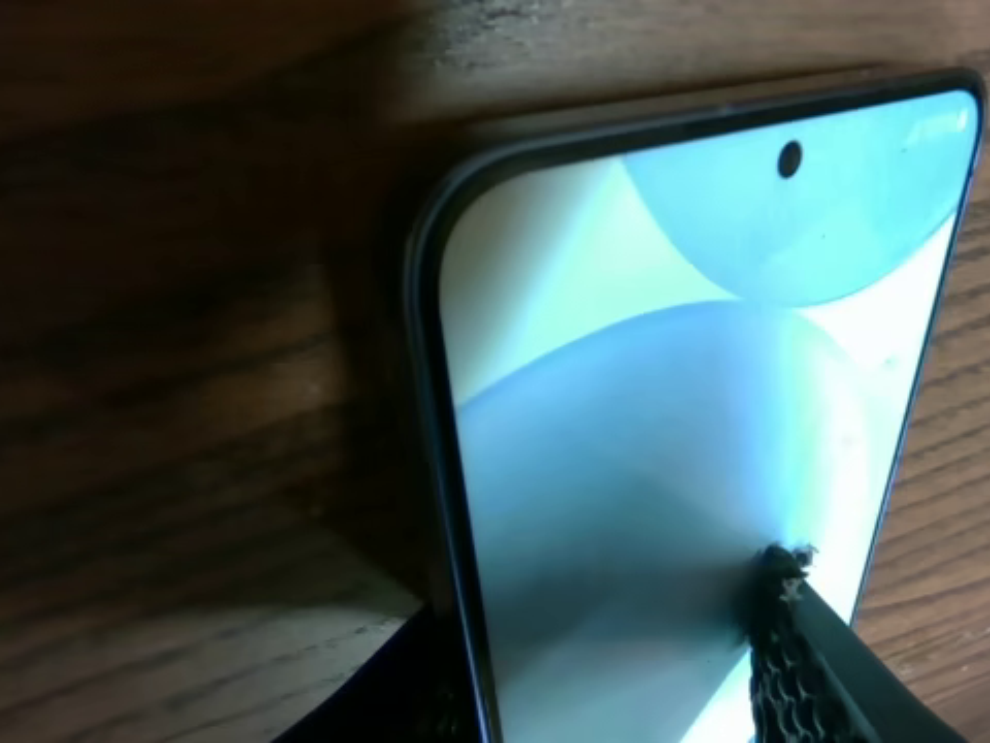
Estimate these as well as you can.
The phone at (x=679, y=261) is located 2.1 inches from the end effector's fingertips.
